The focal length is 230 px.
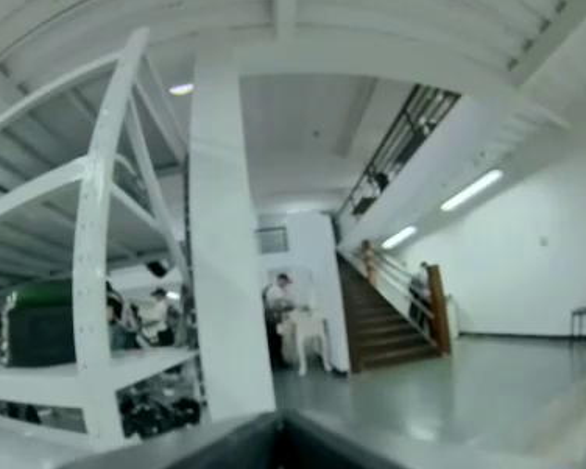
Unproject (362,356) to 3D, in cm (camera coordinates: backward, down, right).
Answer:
(-271.6, 153.6, 93.5)

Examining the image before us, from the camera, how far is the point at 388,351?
2794mm

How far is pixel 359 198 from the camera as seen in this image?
5993 mm

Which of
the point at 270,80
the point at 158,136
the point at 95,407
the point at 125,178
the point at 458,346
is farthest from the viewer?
the point at 270,80

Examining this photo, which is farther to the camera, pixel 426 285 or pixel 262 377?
pixel 426 285

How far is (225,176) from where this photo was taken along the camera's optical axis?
918 millimetres

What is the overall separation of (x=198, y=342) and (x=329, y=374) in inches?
97.61

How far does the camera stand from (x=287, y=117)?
5.662 metres

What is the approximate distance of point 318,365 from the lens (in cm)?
304.4

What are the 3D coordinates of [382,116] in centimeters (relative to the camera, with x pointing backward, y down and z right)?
(-569.3, -299.1, 218.3)

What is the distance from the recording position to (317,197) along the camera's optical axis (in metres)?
7.202

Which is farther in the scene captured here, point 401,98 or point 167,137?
point 401,98

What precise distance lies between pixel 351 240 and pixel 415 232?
58.18 inches

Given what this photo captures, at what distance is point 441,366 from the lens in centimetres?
222.9

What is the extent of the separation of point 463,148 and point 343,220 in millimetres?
4322

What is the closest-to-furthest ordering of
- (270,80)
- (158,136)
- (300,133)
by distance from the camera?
1. (158,136)
2. (270,80)
3. (300,133)

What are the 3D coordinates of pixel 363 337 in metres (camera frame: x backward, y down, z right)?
(-3.063, 1.424, 1.041)

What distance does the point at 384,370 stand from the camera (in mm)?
2456

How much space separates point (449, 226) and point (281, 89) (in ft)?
14.109

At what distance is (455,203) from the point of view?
3443 millimetres

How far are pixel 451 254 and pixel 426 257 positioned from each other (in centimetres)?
67.8

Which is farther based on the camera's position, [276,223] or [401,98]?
[276,223]

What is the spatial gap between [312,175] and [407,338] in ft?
16.743
